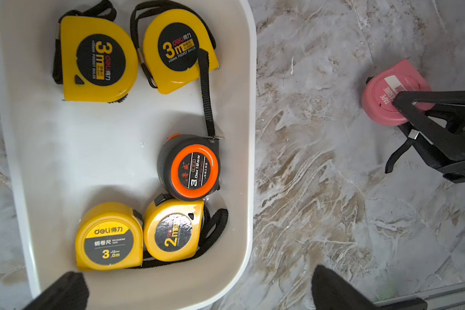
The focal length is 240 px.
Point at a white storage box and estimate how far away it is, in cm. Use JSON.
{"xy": [82, 150], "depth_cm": 20.6}
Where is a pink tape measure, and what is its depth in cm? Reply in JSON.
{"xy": [401, 78], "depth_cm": 26.5}
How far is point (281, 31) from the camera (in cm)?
24.9
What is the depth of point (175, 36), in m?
0.190
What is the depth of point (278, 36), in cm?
24.9
